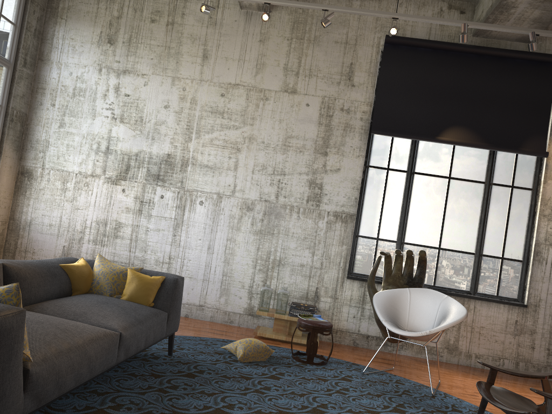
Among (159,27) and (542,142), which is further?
(159,27)

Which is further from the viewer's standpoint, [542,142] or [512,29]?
[542,142]

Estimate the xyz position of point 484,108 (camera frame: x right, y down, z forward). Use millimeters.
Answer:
(2981, -1624, 6819)

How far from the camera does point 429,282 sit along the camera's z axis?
688 centimetres

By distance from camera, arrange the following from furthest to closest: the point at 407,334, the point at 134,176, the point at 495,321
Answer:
the point at 134,176
the point at 495,321
the point at 407,334

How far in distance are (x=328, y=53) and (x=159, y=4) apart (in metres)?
2.68

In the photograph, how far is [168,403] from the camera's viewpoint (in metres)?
3.55

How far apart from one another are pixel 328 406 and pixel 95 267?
2475mm

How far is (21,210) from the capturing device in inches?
287

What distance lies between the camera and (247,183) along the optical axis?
7.04 meters

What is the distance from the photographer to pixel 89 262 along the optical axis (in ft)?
15.4

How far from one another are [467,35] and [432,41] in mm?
1034

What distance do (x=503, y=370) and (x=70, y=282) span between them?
3814mm

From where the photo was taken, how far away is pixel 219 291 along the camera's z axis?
22.9ft

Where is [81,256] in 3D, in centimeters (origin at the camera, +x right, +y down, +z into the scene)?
(-293, 51, 718)

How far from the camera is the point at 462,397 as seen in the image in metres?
5.01

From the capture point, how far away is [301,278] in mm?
6916

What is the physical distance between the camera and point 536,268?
6.68 m

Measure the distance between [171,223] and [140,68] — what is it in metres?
2.41

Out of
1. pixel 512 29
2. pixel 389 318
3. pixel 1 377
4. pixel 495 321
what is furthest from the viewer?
pixel 495 321

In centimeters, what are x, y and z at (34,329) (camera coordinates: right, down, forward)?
(-143, 63, 284)

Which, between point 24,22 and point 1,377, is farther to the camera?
point 24,22

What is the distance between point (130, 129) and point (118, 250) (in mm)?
1834
